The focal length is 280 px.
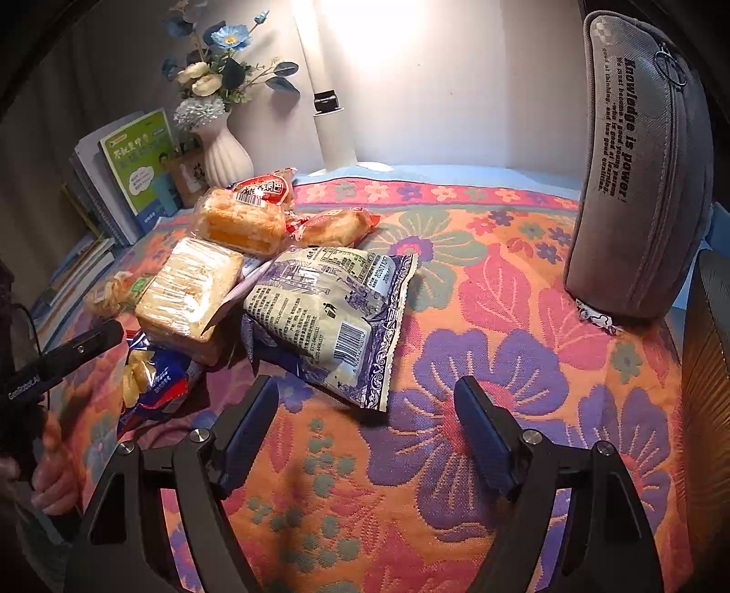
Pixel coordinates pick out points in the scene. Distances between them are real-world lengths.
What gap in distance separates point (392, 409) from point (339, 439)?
3.2cm

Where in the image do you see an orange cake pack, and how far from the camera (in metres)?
(240, 224), 0.207 metres

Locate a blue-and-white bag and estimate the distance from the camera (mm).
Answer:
(329, 315), 147 mm

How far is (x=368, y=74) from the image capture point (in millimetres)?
320

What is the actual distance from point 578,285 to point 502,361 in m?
0.087

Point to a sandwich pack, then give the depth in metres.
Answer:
[192, 297], 0.148 metres

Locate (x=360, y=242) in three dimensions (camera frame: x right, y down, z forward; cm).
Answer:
(-0.3, -5.6, 24.9)

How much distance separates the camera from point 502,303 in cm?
17.1

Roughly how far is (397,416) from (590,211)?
0.559 feet

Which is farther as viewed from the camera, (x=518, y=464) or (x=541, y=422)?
(x=541, y=422)

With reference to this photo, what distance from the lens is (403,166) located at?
16.32 inches

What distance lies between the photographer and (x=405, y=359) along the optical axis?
0.518ft

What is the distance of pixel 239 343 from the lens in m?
0.190

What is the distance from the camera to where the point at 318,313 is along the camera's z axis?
0.145m

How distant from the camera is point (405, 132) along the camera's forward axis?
37.9 cm

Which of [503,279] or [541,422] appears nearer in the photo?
[541,422]

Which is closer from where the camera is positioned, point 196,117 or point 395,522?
point 395,522

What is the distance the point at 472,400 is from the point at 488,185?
28.2cm

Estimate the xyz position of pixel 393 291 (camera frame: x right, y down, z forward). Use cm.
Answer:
(1.9, -0.8, 17.3)

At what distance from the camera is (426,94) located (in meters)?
0.323

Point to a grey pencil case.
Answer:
[648,169]
